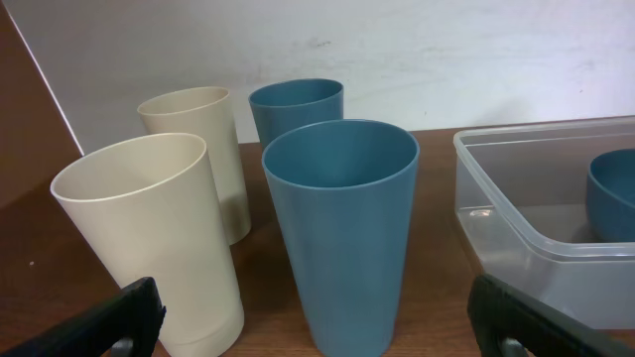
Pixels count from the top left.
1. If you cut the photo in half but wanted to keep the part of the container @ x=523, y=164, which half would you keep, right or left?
right
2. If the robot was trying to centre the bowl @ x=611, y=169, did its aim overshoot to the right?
no
